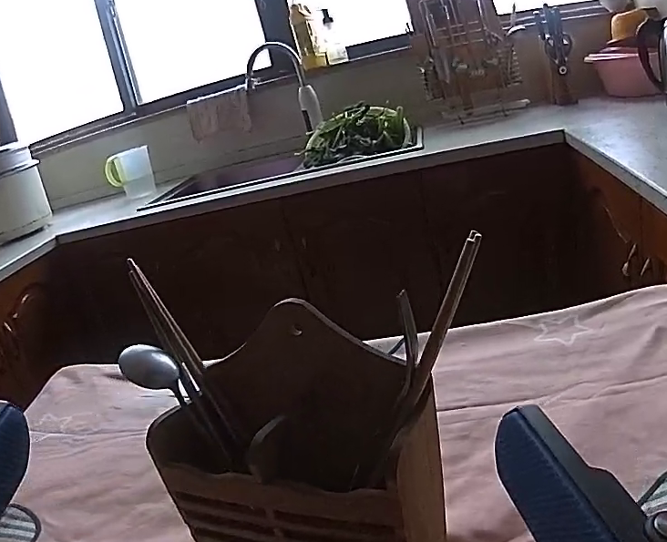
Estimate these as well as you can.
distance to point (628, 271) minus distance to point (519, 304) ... -1.4ft
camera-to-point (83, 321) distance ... 5.0ft
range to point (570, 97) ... 4.7ft
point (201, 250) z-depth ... 4.6ft
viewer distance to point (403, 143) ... 4.5ft
